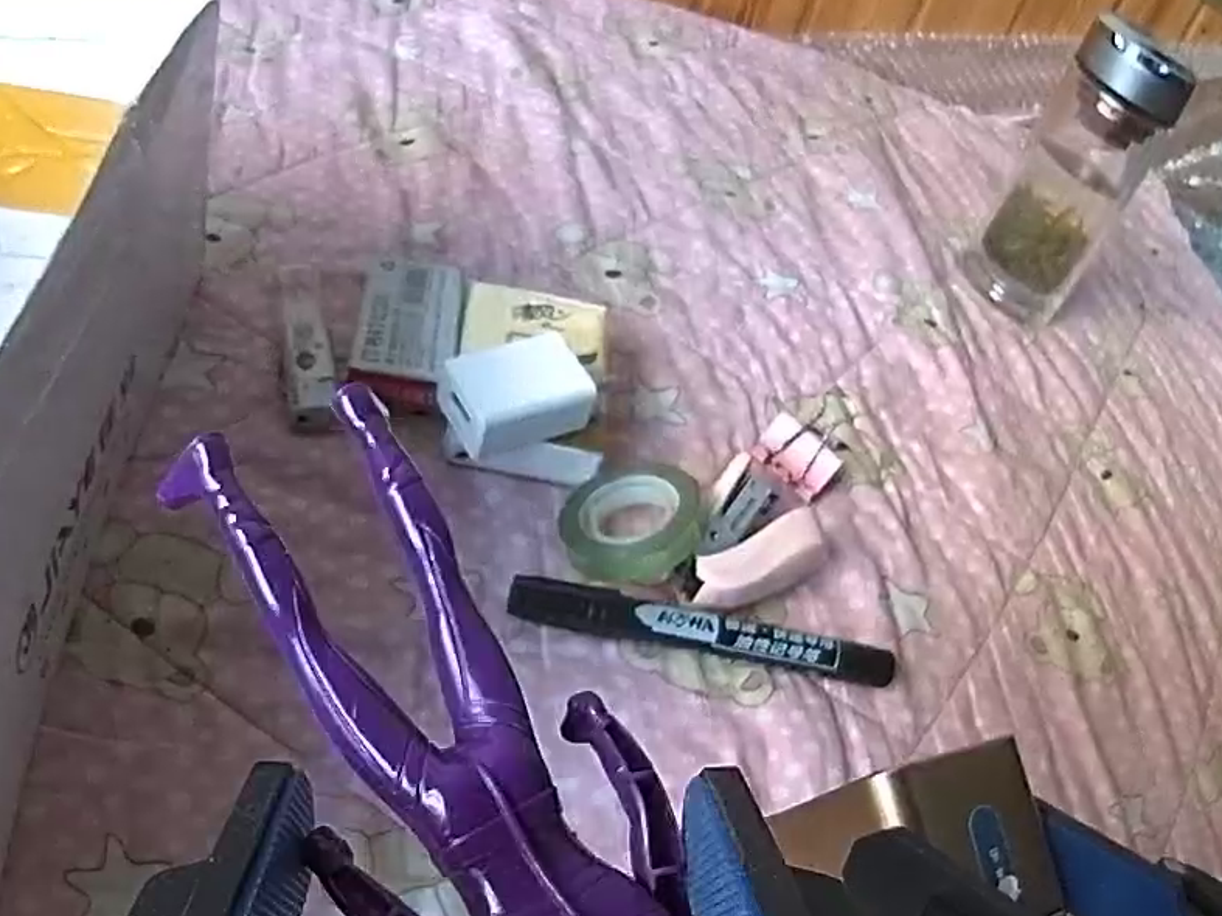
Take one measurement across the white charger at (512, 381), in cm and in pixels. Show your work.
Actual size ≈ 3.4 cm
Edge pixels: (502, 344), (530, 446)
Size in pixels = √((530 − 502)² + (446 − 344)²) = 106 px
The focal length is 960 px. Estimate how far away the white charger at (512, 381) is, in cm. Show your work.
Depth = focal length × actual size / size in pixels = 960 × 3.4 / 106 = 30.8 cm
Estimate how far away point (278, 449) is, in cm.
31.9
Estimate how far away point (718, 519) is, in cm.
31.9
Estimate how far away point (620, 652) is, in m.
0.301
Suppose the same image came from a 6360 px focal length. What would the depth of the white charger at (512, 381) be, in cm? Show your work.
Depth = focal length × actual size / size in pixels = 6360 × 3.4 / 106 = 204.0 cm
